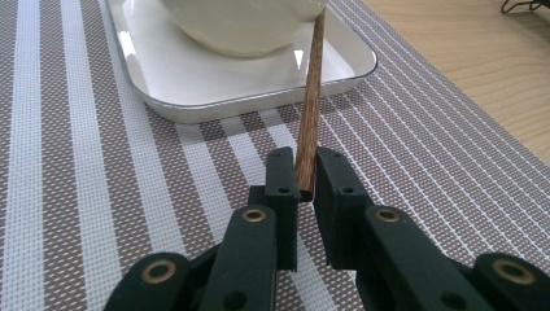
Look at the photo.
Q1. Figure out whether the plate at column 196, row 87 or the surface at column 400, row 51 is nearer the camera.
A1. the plate at column 196, row 87

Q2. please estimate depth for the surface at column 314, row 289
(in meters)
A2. 0.114 metres

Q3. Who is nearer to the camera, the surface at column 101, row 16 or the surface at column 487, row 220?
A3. the surface at column 487, row 220

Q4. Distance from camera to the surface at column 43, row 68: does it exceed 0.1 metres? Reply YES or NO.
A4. YES

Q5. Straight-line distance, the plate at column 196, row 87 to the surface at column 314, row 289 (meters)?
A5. 0.123 metres

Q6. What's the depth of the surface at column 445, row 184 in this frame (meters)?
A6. 0.159 metres

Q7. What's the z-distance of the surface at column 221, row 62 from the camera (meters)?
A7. 0.180 metres

